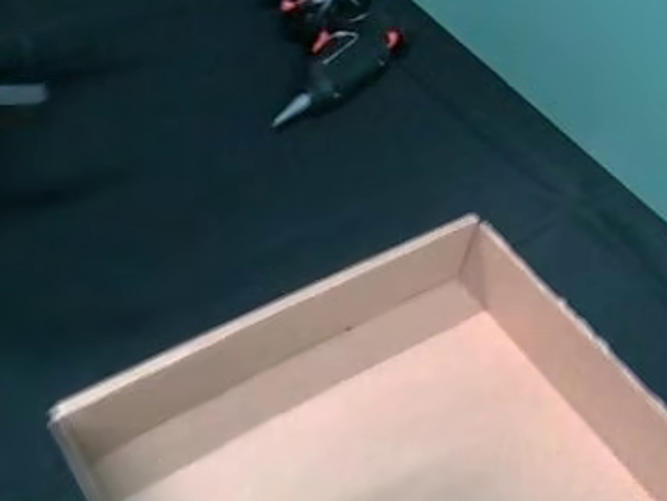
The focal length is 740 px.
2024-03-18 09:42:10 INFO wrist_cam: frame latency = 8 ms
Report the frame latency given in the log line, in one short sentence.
The frame latency is 8 ms.

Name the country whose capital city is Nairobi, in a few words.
Kenya, in East Africa

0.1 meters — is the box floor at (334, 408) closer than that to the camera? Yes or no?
No

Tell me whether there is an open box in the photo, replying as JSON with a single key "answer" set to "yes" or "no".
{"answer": "yes"}

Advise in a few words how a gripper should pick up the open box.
Pinch one wall from above, gently.

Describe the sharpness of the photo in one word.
Blurry

